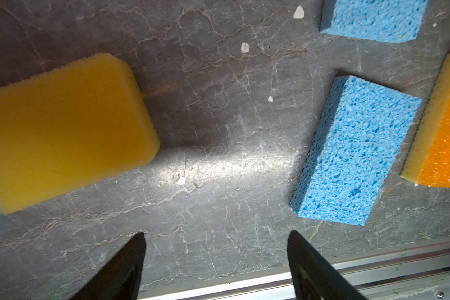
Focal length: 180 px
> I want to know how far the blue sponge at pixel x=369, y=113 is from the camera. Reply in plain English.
The estimated depth of the blue sponge at pixel x=369, y=113 from the camera is 149 mm.
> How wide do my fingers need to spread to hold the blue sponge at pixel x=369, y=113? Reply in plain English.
Edge to edge, the blue sponge at pixel x=369, y=113 spans 77 mm.
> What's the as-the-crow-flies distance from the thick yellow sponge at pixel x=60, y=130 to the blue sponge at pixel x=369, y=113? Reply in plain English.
The distance from the thick yellow sponge at pixel x=60, y=130 to the blue sponge at pixel x=369, y=113 is 229 mm.
